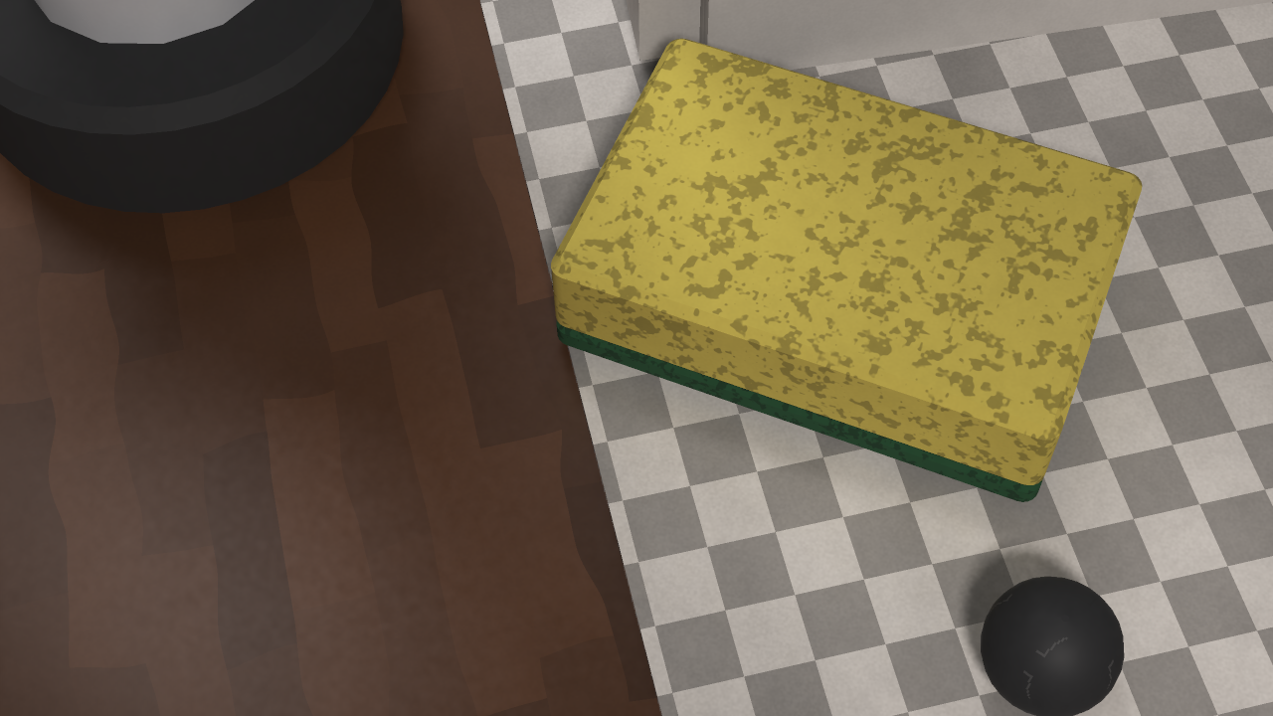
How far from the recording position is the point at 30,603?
0.343m

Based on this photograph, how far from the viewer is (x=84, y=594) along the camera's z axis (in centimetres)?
34.4

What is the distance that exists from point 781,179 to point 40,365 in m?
0.160

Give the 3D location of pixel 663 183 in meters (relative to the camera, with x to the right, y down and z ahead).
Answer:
(0.006, -0.035, 0.358)

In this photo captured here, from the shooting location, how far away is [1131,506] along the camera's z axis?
1.144 ft

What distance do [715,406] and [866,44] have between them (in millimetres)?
101

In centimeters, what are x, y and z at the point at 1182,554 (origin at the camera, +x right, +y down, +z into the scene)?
(10.6, 3.8, 34.3)

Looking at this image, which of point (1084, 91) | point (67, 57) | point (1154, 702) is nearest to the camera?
point (1154, 702)

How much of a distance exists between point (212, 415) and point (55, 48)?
8.5cm

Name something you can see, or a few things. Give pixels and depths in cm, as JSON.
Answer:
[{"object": "ball", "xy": [1052, 646], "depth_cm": 30.7}]

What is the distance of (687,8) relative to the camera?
0.396 metres

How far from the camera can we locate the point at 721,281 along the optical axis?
345mm

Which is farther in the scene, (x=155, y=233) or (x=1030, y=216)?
(x=155, y=233)

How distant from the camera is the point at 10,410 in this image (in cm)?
36.7

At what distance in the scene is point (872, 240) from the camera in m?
0.350

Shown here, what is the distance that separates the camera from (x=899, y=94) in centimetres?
40.6

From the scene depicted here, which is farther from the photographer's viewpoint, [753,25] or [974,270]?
[753,25]
